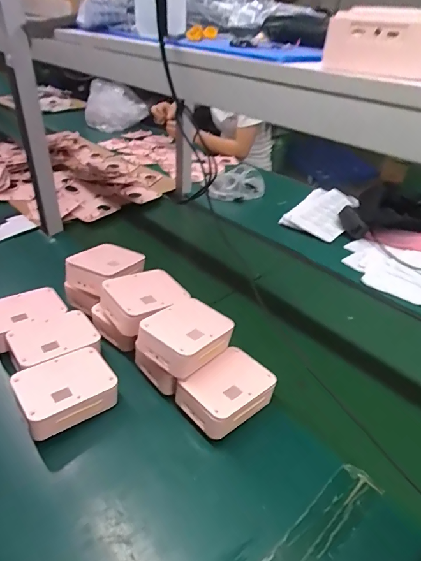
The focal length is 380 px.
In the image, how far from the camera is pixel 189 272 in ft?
3.25

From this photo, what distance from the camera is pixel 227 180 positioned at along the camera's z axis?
47.93 inches

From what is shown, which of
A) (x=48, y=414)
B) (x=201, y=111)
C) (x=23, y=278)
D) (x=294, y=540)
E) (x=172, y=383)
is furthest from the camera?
(x=201, y=111)

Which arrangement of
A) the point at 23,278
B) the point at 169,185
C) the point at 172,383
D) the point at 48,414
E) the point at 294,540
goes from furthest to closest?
the point at 169,185 → the point at 23,278 → the point at 172,383 → the point at 48,414 → the point at 294,540

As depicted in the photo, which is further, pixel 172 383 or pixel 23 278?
pixel 23 278

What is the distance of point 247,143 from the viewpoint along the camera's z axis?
1570mm

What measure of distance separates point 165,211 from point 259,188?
1.062ft

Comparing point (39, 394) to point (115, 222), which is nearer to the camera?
point (39, 394)

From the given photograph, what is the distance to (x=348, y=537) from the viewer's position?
0.45 m

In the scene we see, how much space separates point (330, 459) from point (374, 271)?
0.50 m

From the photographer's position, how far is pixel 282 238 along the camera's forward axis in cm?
113.6

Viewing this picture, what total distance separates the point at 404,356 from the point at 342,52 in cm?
65.2

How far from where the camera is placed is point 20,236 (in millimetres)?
992

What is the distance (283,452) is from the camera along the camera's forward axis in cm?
56.3

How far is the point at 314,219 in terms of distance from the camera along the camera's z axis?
107.5 centimetres

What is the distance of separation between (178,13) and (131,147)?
1.10 m

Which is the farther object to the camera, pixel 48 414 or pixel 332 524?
pixel 48 414

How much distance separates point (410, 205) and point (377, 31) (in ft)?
2.92

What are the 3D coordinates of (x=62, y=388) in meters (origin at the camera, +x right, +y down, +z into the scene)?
(-0.208, 0.153, 0.538)

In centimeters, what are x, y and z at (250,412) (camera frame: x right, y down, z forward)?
(5.7, 18.8, 54.5)

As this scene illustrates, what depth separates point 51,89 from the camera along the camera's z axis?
2.20m

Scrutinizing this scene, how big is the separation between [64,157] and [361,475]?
144.5 cm

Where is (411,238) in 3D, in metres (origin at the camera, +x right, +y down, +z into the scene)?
(0.533, -0.111, 1.011)
